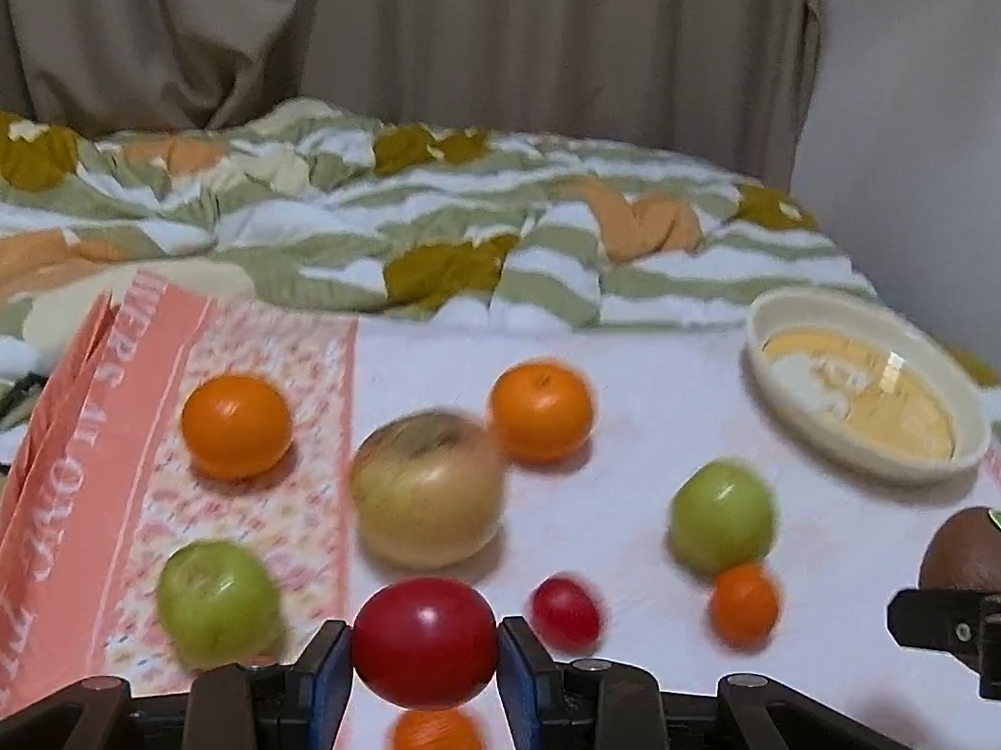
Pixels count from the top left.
### Which would a tape measure from the camera show a bigger reading for, the small red tomato @ (567, 618) or the kiwi?
the small red tomato

### Is the tangerine @ (233, 420) neither right of the centre nor in the exact middle of the photo?
yes

### Always grabbing the rightmost remaining item in view, which of the tangerine @ (233, 420) or the small red tomato @ (567, 618) gets picked second?
the tangerine

### If the arm must grab whichever item is horizontally nearer the right edge of the image, which does it take, the small red tomato @ (567, 618) or the kiwi?
the kiwi

### If you swept your gaze across the photo from one side edge to the other, which edge, left or right, should you start from to reach the kiwi as early as possible?
right

